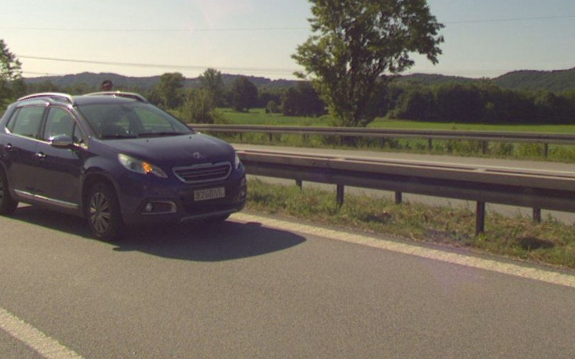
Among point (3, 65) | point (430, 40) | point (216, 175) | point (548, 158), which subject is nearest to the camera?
point (216, 175)

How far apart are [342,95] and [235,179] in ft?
83.2

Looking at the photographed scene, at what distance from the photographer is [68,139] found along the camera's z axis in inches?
303

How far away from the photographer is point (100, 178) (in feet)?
24.9

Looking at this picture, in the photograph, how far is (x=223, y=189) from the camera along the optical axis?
743cm

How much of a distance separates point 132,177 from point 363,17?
25.5m

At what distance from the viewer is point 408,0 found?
1231 inches

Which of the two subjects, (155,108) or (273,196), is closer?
(155,108)

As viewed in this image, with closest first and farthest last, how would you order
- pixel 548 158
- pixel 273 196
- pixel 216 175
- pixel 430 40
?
pixel 216 175 < pixel 273 196 < pixel 548 158 < pixel 430 40

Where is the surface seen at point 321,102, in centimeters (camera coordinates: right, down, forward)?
(166, -365, 3406)

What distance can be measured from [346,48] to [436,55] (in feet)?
12.7

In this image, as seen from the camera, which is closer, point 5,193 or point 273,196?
point 5,193

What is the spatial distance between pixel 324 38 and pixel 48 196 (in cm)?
2500

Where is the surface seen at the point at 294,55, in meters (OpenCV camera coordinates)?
(0.33, -5.50, 31.88)

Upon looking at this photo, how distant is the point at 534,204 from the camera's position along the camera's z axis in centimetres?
672

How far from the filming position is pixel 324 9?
1237 inches

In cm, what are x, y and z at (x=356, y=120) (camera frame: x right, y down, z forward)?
(316, -270, 3267)

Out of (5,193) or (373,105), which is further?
(373,105)

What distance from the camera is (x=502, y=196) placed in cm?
696

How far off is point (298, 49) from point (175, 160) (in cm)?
2489

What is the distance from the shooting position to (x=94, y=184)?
7406 millimetres

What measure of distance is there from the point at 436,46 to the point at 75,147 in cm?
2491

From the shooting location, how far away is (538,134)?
20.7 meters
